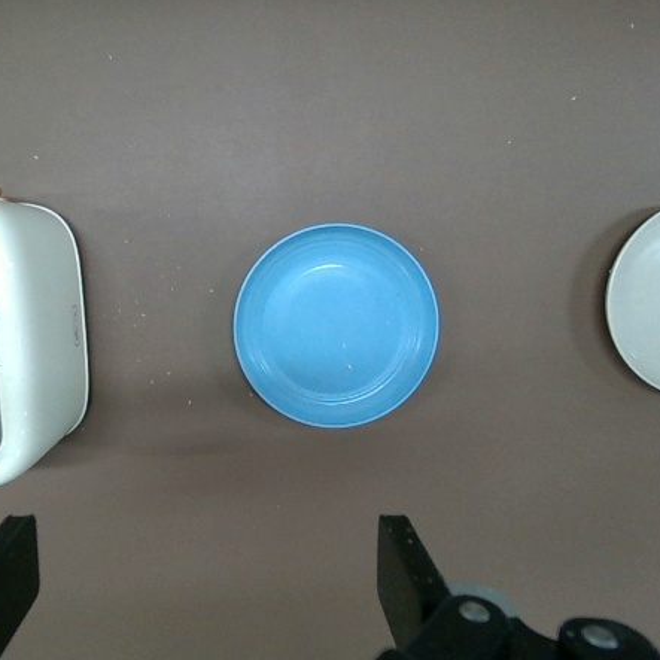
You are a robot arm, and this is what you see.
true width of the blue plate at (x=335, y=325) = 8 inches.
